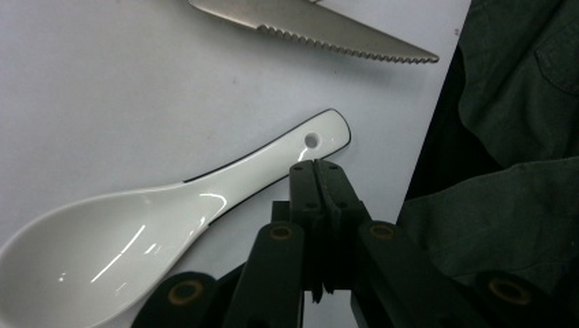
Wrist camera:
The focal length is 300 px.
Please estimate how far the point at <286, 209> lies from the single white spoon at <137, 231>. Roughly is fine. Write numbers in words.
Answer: Seven centimetres.
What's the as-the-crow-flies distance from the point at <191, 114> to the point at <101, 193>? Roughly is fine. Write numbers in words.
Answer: Five centimetres.
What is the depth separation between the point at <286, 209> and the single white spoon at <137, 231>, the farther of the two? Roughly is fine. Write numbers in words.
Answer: Three centimetres.
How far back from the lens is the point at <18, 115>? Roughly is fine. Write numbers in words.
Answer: Eleven centimetres.
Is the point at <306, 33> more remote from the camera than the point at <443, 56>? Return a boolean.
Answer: False
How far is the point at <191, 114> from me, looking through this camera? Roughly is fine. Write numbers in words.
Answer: Twelve centimetres.
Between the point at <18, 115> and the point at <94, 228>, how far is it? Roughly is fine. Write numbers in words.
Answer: Five centimetres.
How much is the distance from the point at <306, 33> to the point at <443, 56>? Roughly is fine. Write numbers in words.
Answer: Seven centimetres.
